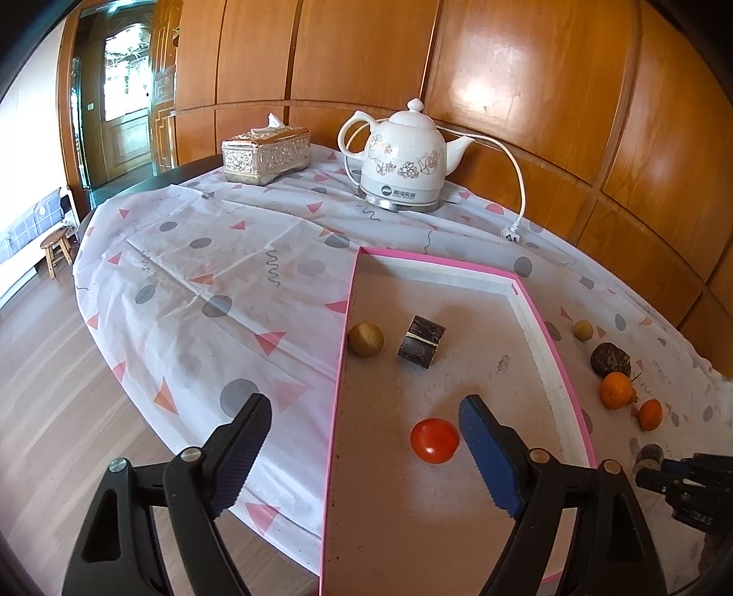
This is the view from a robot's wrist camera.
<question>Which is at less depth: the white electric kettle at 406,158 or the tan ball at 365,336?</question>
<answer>Closer: the tan ball</answer>
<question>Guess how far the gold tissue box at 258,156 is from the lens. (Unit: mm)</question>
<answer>Depth: 433 mm.</answer>
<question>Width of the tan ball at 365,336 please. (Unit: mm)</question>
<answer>About 26 mm, judging by the image.</answer>
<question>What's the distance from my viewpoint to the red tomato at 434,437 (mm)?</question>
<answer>154 mm or so.</answer>
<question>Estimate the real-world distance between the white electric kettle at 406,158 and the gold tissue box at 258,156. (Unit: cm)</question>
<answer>~27.2 cm</answer>
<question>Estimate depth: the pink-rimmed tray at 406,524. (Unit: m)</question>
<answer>I'd estimate 0.132 m.</answer>
